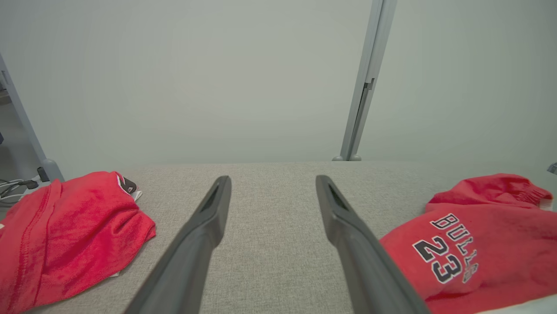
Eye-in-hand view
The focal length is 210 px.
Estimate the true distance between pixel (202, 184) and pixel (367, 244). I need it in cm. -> Around 32.2 centimeters.
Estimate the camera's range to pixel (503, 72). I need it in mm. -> Around 680 millimeters.
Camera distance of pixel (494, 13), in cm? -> Around 58.7 centimeters.
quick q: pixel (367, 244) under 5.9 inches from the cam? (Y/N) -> Y.
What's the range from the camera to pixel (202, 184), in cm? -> Around 35.1 centimeters.
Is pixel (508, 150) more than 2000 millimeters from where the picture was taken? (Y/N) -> N.
